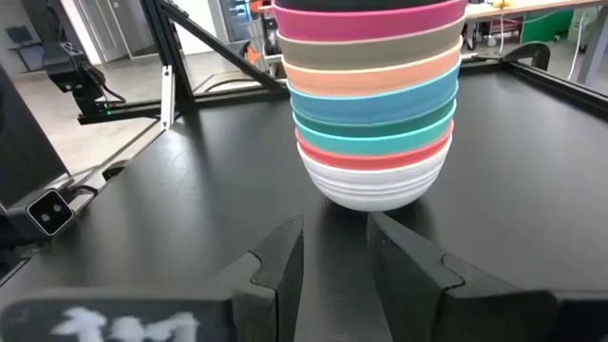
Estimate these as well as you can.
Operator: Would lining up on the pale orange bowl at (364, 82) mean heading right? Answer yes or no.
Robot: Yes.
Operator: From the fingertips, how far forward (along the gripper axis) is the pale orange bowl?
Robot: 13.3 cm.
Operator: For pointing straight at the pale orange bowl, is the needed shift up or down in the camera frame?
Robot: Up.
